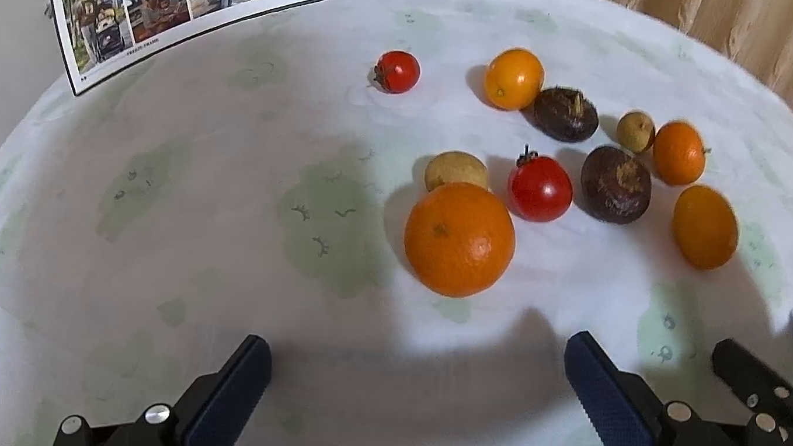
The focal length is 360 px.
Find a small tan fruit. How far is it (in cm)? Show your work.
Position in the image: (455, 171)
Edges: (424, 172), (487, 168)
Span in pixels = sqrt((487 - 424)^2 + (172 - 168)^2) = 63 px
Real span ≈ 2.7 cm
Distance = focal length * real span / span in pixels = 360 * 2.7 / 63 = 15.4 cm
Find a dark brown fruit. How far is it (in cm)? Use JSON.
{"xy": [616, 183], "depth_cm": 14.9}
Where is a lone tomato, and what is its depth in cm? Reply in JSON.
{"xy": [397, 72], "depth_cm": 19.6}
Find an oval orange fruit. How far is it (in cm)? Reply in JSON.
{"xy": [703, 226], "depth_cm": 13.3}
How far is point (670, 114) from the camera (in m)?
0.24
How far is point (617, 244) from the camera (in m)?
0.15
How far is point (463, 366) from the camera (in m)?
0.12
